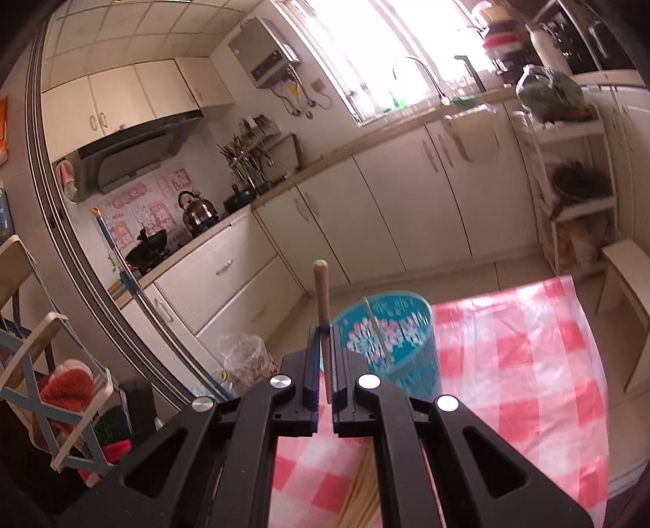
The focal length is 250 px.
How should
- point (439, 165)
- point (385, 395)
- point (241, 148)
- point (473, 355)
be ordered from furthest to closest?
1. point (241, 148)
2. point (439, 165)
3. point (473, 355)
4. point (385, 395)

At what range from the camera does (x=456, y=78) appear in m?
1.021

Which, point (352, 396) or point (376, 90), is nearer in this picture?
point (352, 396)

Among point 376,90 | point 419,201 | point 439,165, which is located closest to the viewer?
point 439,165

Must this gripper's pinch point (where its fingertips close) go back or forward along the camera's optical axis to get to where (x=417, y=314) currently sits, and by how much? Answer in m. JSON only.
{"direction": "forward", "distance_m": 0.151}

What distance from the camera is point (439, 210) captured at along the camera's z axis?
1040 mm

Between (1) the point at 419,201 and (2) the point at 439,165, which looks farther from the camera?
(1) the point at 419,201

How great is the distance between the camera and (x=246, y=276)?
1.418m

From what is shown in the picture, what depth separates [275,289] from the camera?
1562 mm

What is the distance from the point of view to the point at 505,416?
21.0 cm

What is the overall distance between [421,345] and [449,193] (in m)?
0.981

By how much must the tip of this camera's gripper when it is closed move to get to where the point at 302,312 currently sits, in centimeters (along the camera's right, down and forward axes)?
(-15.5, 23.5, 154.2)

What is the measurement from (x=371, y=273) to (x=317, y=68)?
1448 millimetres

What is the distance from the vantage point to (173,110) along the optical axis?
1.206 meters

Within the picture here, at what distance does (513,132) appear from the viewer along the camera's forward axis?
672 mm

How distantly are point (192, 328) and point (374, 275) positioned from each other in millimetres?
1034

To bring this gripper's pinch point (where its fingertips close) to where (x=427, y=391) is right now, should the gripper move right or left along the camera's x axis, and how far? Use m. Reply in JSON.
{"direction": "right", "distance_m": 0.115}

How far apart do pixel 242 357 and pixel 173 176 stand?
149.1 cm

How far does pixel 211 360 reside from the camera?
111.4 centimetres

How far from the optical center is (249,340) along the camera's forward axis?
114.3 cm

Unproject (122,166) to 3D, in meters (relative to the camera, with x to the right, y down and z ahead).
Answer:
(-1.300, -0.679, 1.098)

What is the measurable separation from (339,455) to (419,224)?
41.89 inches

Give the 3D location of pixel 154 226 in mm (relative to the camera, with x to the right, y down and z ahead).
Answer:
(-1206, -328, 1445)

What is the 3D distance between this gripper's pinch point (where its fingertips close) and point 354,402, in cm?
5.5

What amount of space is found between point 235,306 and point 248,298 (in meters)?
0.102

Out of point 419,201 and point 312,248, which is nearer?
point 419,201

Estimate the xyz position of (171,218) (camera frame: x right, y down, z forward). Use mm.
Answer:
(-1132, -396, 1561)
